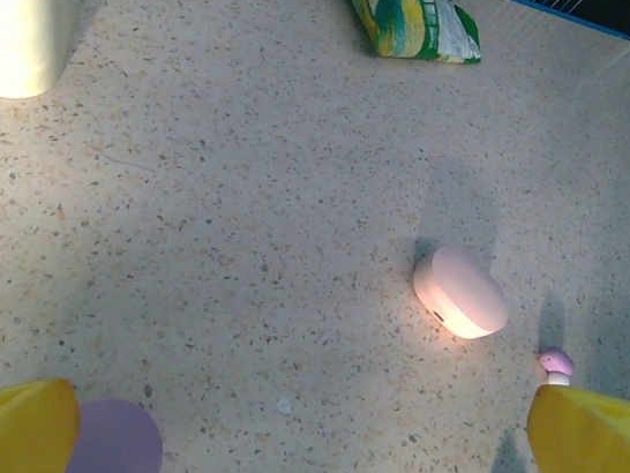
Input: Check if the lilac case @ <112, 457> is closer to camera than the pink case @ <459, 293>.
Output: yes
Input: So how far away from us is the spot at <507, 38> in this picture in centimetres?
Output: About 50.5 cm.
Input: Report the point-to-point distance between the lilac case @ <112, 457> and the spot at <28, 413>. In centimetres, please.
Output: Around 9.3 cm.
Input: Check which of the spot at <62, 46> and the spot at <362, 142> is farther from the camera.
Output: Probably the spot at <362, 142>.
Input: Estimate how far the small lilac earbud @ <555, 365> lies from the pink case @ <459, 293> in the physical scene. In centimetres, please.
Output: They're about 9.0 cm apart.
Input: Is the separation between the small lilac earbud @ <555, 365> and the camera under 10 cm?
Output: no
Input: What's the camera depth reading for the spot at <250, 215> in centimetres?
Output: Its depth is about 25.4 cm.
